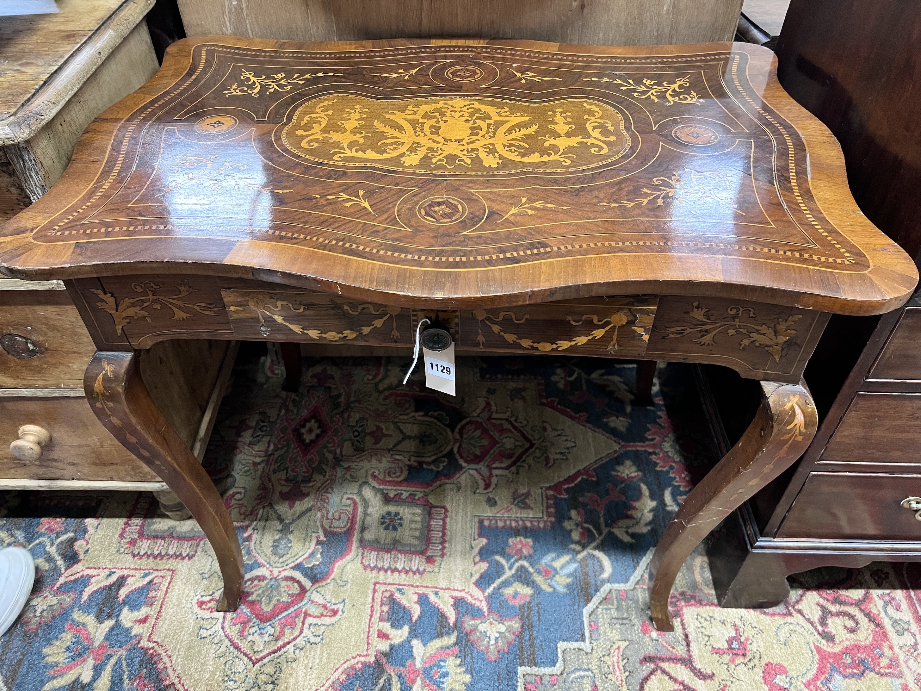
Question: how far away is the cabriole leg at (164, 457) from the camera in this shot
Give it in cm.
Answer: 97 cm.

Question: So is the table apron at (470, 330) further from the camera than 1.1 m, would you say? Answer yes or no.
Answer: No.

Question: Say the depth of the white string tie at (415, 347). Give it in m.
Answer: 0.86 m.

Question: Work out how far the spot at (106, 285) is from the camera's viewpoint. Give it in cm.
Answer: 83 cm.

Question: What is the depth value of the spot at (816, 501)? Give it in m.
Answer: 1.07 m.

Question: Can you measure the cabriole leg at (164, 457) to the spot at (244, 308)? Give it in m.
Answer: 0.26 m.

